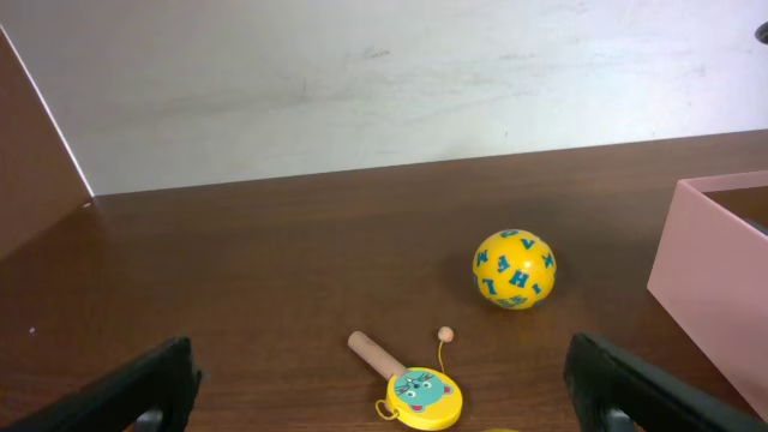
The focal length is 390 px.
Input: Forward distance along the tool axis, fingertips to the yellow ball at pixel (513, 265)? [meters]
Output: ~0.181 m
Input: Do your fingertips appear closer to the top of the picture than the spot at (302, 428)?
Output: yes
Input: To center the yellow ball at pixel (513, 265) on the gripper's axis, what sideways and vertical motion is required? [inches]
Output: right by 3.8 in and down by 3.7 in
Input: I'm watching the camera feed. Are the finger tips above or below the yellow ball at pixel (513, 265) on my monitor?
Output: below
